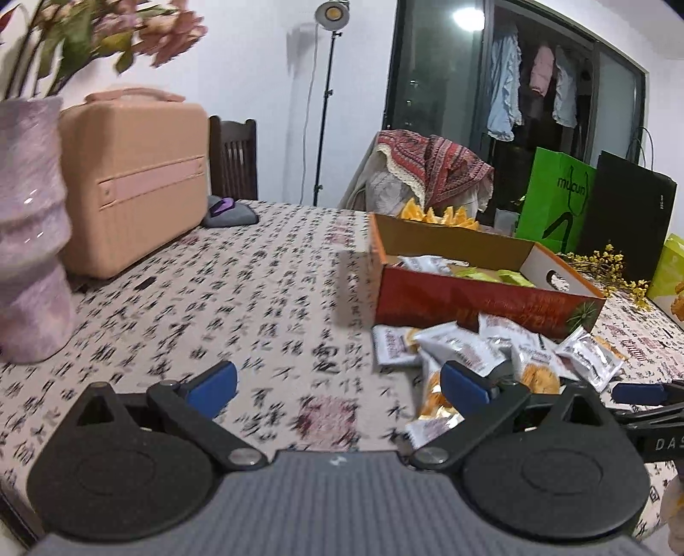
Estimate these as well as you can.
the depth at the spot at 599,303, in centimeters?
32.6 cm
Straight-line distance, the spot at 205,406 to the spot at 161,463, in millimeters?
54 mm
